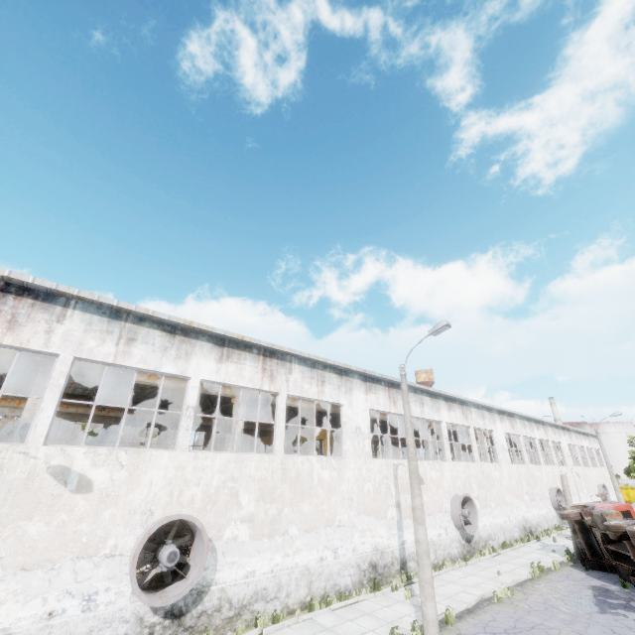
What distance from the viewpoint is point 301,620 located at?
36.8ft

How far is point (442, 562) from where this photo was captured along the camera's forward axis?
17.8m

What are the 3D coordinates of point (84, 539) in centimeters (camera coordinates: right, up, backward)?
(-649, -619, -886)

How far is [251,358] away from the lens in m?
14.2

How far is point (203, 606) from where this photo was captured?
1011 cm

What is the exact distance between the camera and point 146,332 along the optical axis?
38.3ft

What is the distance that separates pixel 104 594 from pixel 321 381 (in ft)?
35.2

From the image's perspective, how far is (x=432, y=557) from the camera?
17438 millimetres

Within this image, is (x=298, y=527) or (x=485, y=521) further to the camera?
(x=485, y=521)

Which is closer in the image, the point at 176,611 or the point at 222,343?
the point at 176,611

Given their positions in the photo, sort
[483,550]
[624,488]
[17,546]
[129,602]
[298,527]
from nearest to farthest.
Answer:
[17,546]
[129,602]
[298,527]
[483,550]
[624,488]

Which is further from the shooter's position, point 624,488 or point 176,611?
point 624,488

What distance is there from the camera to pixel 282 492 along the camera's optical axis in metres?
13.1

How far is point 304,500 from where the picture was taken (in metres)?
13.6

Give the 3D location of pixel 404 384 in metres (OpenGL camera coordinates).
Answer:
(3.67, -2.83, -13.41)

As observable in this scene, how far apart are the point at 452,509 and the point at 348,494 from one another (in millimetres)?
8954

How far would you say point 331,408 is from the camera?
20.1 meters

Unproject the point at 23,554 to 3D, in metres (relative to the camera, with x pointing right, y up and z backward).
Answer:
(-7.46, -6.00, -8.05)

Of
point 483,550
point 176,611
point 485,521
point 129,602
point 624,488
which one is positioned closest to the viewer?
point 129,602

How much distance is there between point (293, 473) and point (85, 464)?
7.59 m

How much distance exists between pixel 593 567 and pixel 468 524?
20.4 ft

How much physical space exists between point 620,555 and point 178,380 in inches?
943

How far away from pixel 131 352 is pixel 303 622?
1124cm
